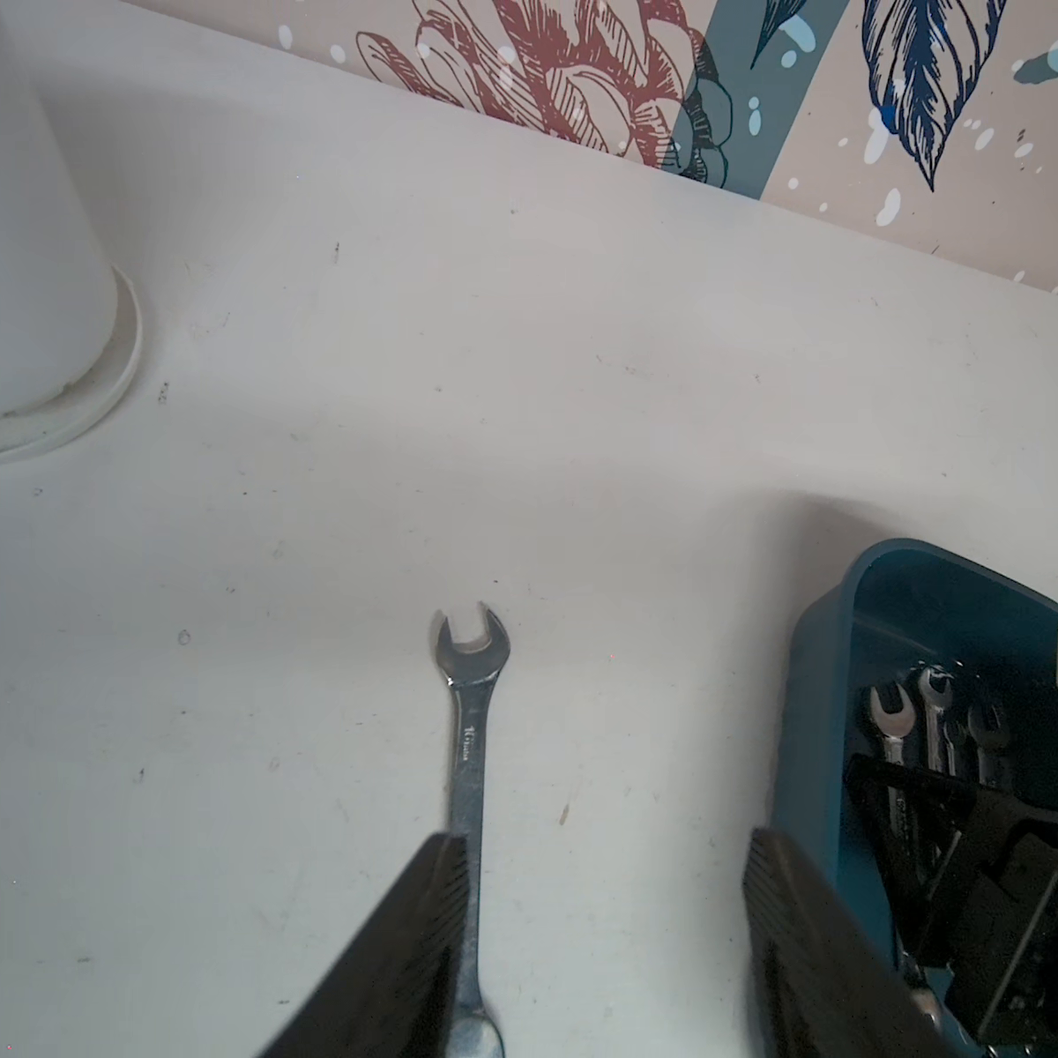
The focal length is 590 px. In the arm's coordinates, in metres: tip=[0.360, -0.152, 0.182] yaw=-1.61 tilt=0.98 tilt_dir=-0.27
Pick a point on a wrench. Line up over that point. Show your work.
Wrench: pixel (472, 666)
Going straight down, the gripper lands at: (480, 848)
Error right in the image ~ -0.010 m
Error up in the image ~ 0.068 m
Image right, in the arm's axes = (cos(yaw), sin(yaw)) = (cos(-1.61), sin(-1.61)) = (-0.039, -0.999)
Image up, in the arm's axes = (-sin(yaw), cos(yaw)) = (0.999, -0.039)
Move = error right * image right + error up * image up = -0.010 * (-0.039, -0.999) + 0.068 * (0.999, -0.039) = (0.068, 0.007) m
Target = tip + move = (0.360, -0.152) + (0.068, 0.007) = (0.428, -0.145) m
Distance to move = sqrt(0.068**2 + 0.007**2) = 0.068 m
Already lined up (within 0.02 m)? 0.068 >= 0.02, so no
